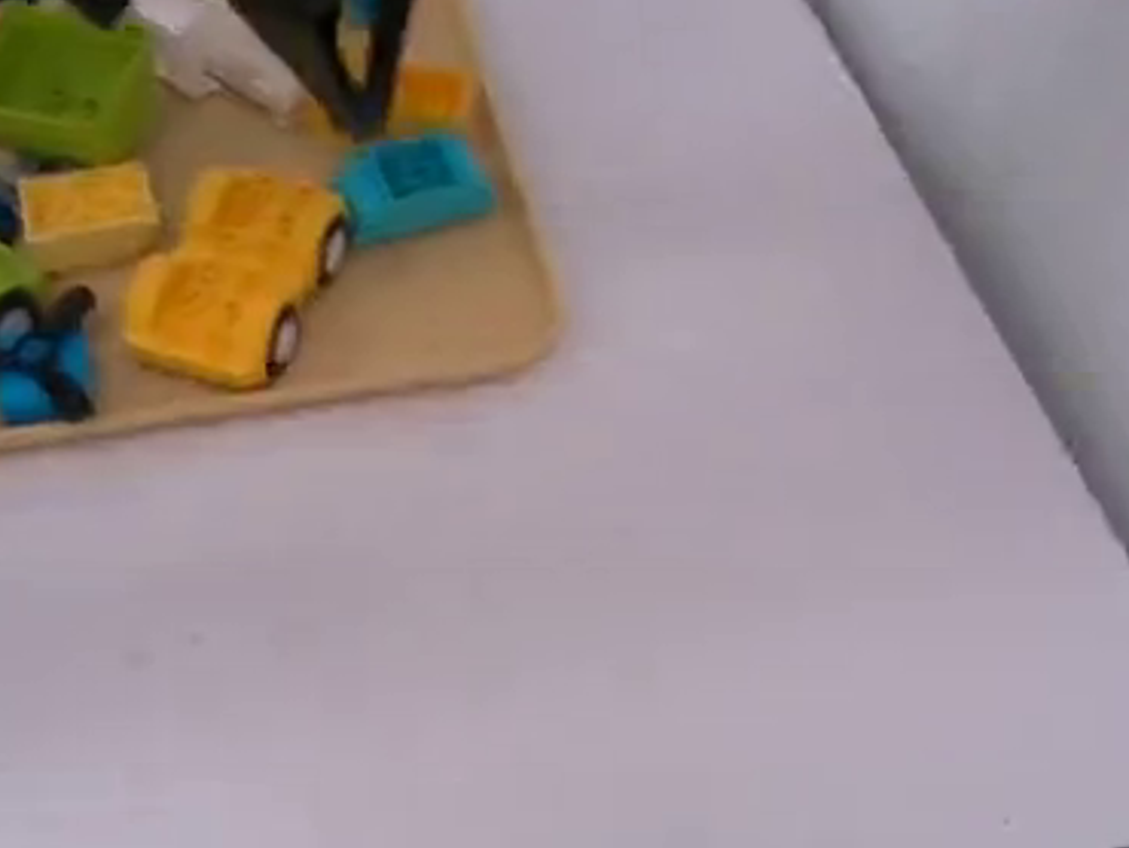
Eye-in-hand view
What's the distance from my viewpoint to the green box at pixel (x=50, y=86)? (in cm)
49 centimeters.
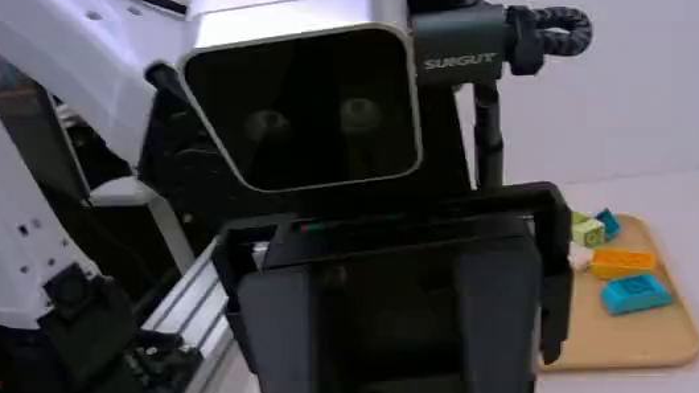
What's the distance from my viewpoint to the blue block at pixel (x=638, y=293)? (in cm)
53 centimeters.
